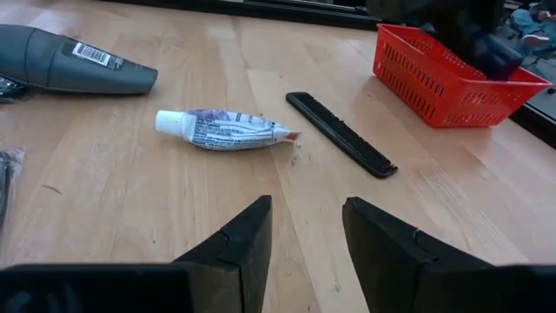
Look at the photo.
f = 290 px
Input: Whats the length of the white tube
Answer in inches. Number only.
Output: 3.6
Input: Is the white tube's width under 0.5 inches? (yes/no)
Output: no
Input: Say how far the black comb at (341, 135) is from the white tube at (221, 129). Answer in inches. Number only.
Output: 4.0
